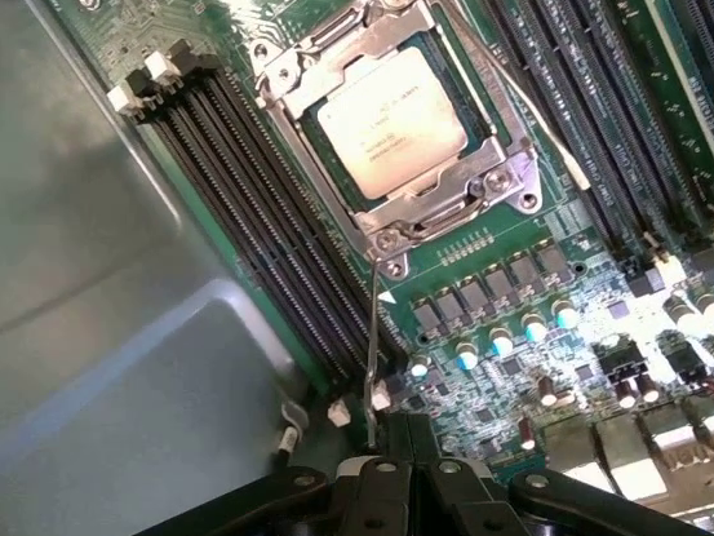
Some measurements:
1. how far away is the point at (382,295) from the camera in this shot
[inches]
I'd say 8.2 inches.
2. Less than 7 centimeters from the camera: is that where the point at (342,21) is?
No.
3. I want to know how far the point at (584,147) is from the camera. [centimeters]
17.0 centimeters from the camera.
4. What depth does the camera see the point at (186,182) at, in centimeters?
It's 21.0 centimeters away.
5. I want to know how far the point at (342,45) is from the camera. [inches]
The depth is 6.8 inches.
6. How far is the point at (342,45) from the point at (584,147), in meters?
Estimated: 0.089 meters.
